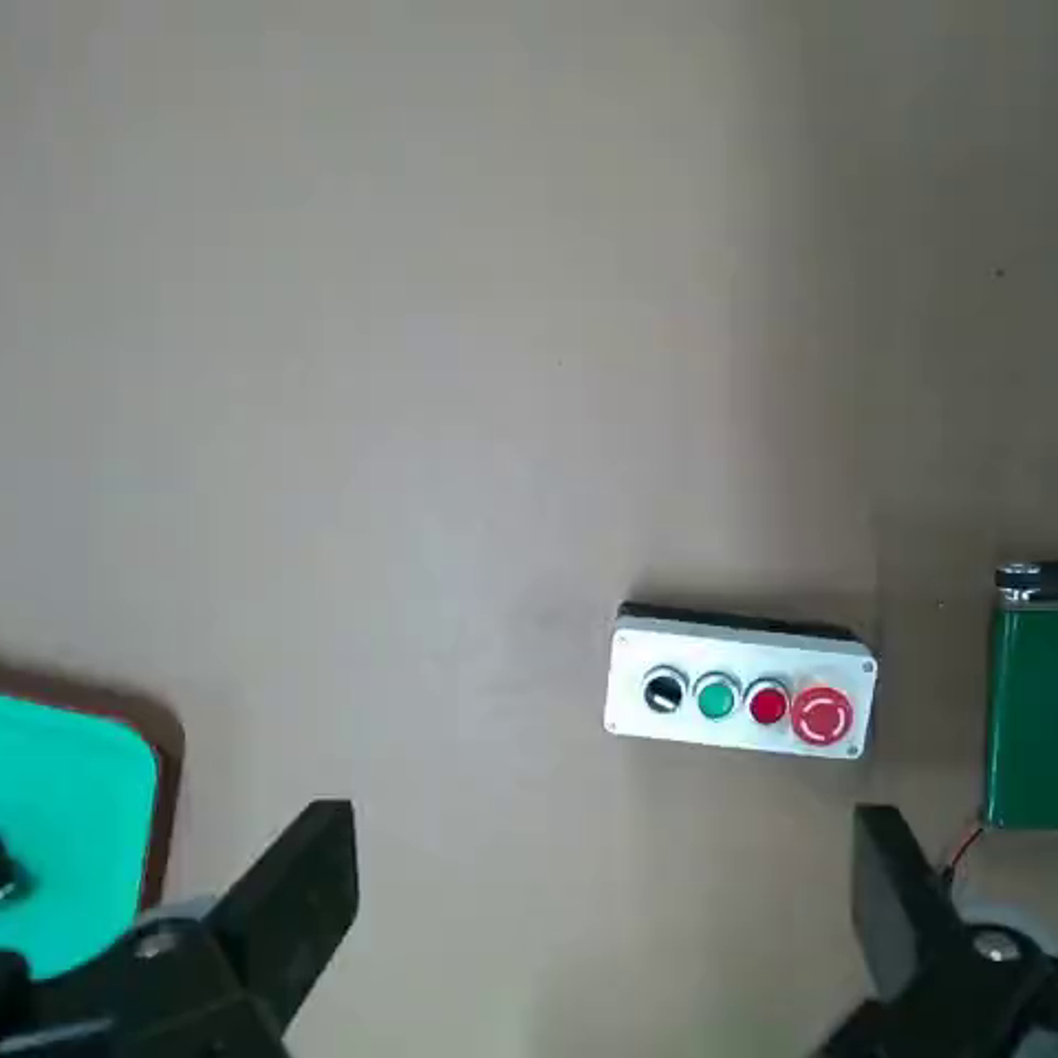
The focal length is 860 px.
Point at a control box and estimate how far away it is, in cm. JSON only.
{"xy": [741, 682], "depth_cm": 54.5}
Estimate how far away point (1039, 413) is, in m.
0.584
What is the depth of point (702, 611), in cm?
60.8
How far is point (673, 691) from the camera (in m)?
0.539
